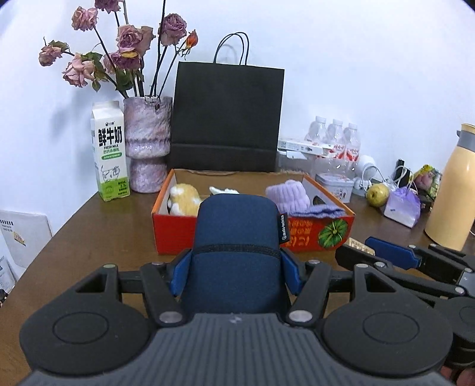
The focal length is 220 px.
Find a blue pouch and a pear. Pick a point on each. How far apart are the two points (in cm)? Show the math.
Blue pouch: pixel (237, 246), depth ≈ 13.4 cm
Pear: pixel (378, 194), depth ≈ 53.8 cm
Gap across the image ≈ 40.3 cm
Depth gap = 53.8 − 13.4 = 40.4 cm
Distance = √(gap across the image² + depth gap²) = √(40.3² + 40.4²) = 57.1 cm
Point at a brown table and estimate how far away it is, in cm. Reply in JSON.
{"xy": [98, 226], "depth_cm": 37.0}
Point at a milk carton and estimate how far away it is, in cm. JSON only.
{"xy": [110, 151], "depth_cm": 43.9}
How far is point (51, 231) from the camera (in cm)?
65.7
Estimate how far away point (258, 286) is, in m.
0.117
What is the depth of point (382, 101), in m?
0.601
